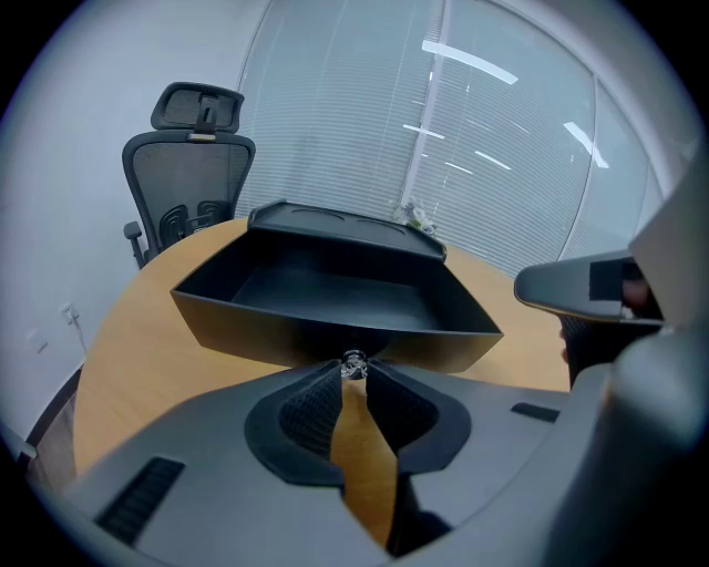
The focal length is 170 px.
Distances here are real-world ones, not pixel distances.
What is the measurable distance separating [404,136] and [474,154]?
0.322 meters

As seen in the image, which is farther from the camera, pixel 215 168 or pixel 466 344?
pixel 215 168

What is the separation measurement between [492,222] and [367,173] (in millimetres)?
647

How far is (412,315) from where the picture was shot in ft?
0.555

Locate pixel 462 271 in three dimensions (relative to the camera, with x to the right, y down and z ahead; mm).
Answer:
(269, -25, 363)

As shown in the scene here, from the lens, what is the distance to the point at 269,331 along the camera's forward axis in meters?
0.100

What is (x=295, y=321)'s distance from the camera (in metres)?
0.098

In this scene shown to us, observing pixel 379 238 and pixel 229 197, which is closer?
pixel 379 238

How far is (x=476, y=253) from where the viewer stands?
2.401 feet

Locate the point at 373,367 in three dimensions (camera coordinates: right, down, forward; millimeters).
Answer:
(13, 49, 90)

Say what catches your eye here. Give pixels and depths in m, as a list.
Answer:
- black open-top drawer [331,291]: 0.170 m

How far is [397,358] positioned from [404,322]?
0.165 feet

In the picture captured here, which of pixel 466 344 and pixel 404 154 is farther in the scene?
pixel 404 154

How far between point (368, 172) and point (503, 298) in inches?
28.13

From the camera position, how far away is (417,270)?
0.655ft

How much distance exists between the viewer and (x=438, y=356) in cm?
11.6

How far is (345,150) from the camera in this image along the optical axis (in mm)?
649

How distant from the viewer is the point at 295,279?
6.89 inches
